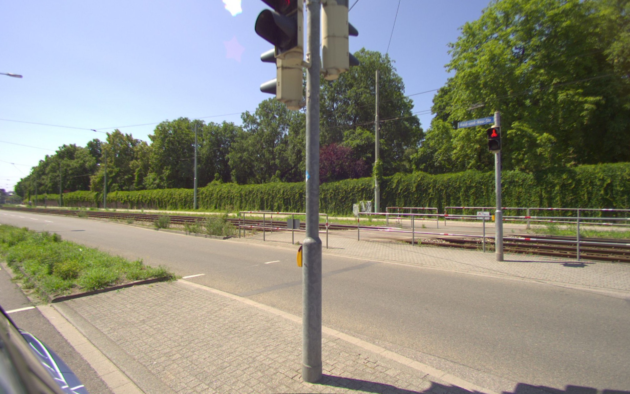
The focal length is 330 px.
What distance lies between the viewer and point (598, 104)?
62.8ft

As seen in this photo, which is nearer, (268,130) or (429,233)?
(429,233)

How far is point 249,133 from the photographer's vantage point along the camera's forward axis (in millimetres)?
44757

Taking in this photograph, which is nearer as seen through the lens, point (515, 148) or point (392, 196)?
point (515, 148)

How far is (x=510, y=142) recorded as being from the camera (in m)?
21.6

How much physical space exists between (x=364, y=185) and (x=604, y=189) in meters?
13.5

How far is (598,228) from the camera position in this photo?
1486cm

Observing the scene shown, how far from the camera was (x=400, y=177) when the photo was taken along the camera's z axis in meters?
23.0

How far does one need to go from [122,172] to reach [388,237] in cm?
6484

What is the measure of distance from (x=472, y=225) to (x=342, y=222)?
730 cm

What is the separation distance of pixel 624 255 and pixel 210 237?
13.5m

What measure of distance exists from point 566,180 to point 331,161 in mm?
16036

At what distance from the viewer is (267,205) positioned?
31.9 metres

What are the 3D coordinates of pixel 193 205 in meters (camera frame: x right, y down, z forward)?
(-14.39, 1.13, 40.21)

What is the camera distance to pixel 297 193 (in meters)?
29.1

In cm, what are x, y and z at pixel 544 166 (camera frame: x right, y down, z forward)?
(1272, -154, 1777)

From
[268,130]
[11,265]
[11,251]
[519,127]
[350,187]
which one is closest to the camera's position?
[11,265]

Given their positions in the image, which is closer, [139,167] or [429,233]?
[429,233]

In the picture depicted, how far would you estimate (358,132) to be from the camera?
29.0 meters

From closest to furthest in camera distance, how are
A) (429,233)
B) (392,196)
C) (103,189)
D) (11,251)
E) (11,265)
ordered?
(11,265), (11,251), (429,233), (392,196), (103,189)

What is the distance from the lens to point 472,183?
19.8 m

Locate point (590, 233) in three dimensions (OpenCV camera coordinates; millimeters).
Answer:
(10735, 1401, 12525)

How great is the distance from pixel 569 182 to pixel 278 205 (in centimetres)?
2152
